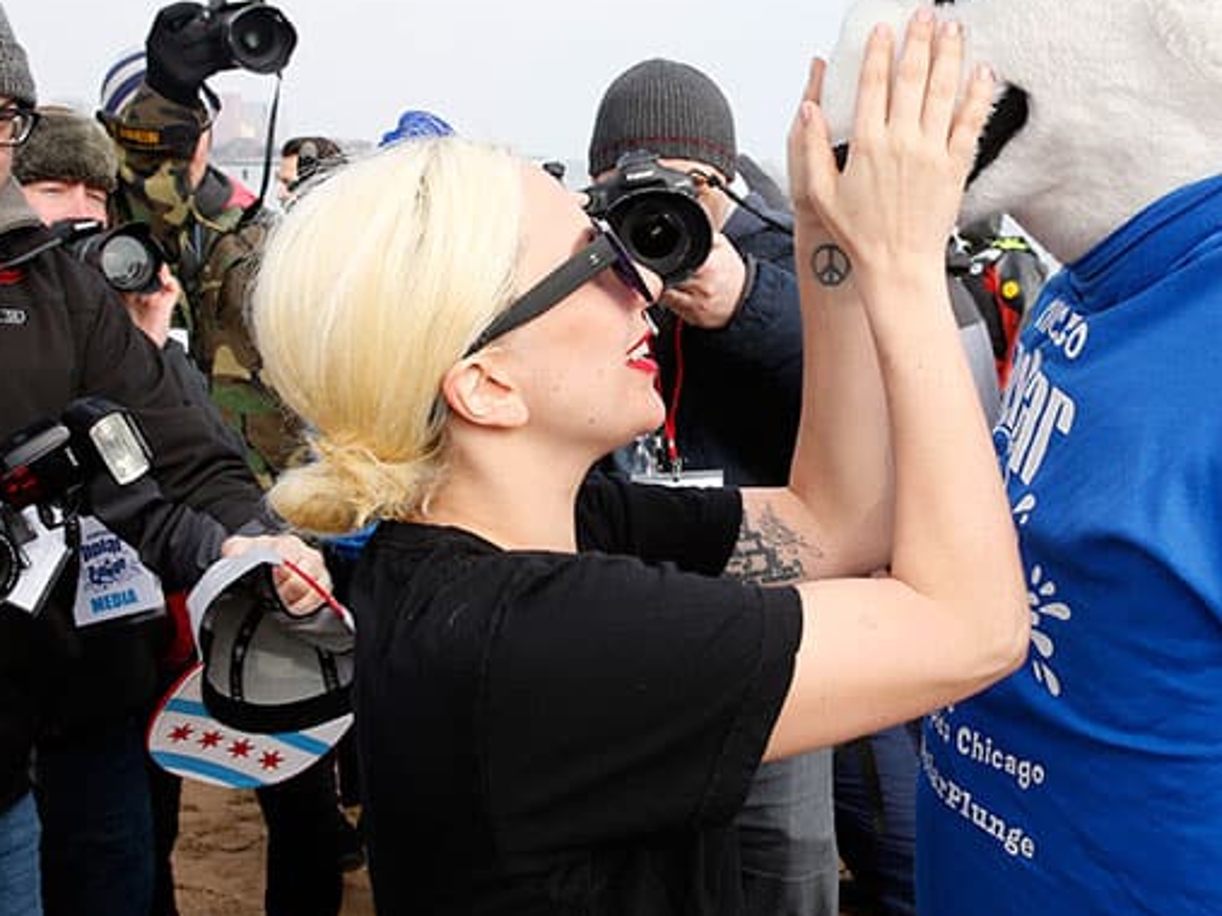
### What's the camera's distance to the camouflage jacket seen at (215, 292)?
107.8 in from the camera.

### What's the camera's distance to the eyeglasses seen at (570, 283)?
45.1 in from the camera.

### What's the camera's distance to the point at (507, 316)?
44.2 in from the camera.

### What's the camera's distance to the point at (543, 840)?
40.5 in from the camera.

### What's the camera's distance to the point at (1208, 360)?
40.3 in from the camera.

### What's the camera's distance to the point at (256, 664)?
59.5 in from the camera.

